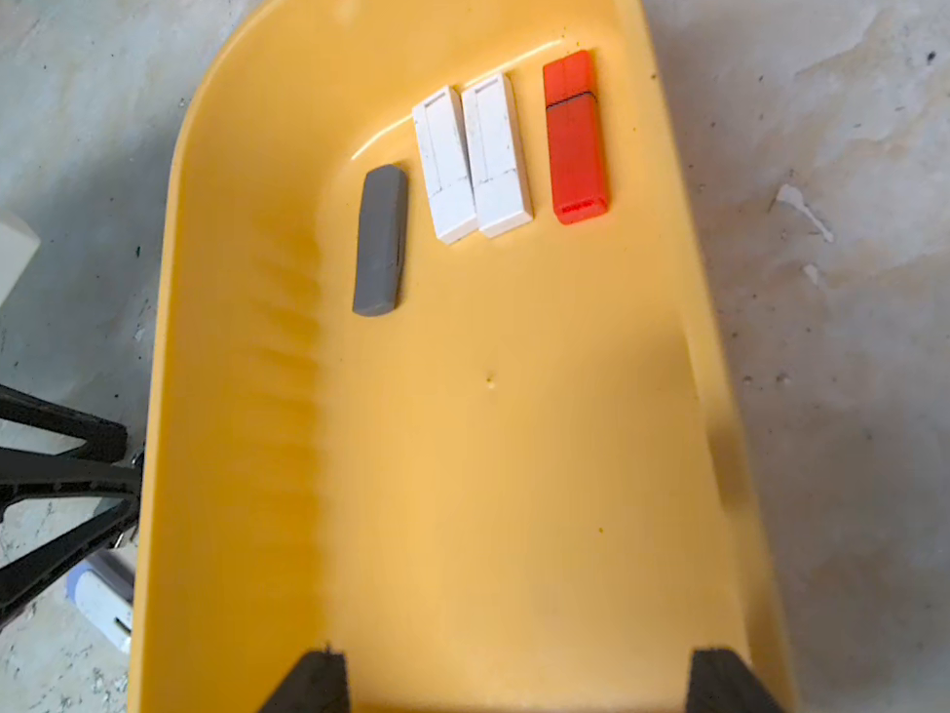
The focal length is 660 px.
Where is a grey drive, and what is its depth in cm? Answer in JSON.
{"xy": [380, 237], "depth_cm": 24.4}
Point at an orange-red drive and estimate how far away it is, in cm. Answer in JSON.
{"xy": [577, 138], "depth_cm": 20.9}
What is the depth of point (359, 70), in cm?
24.4
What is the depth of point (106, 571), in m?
0.282
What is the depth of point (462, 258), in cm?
22.9
